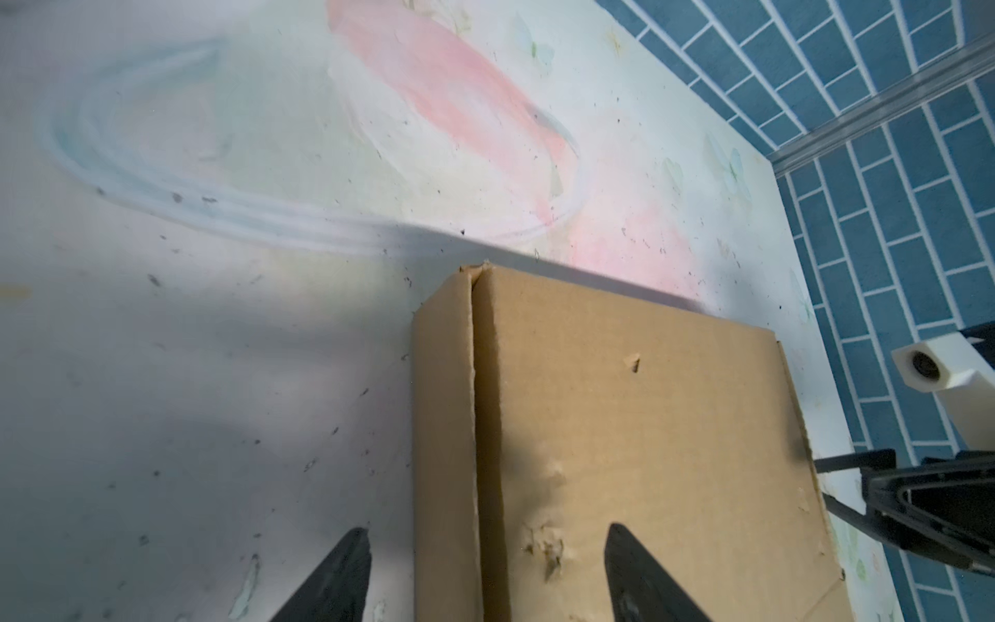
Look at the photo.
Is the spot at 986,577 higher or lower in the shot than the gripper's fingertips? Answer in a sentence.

In the shot, the spot at 986,577 appears lower than the gripper's fingertips.

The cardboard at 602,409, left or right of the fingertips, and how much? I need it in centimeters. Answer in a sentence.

I need to move sideways to line up with the cardboard at 602,409, and the move is 5 centimeters right.

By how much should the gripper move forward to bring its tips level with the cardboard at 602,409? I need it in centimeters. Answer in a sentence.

Along where the gripper points, the separation between its tips and the cardboard at 602,409 is 5 centimeters.

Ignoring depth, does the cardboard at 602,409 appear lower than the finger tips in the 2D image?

No.

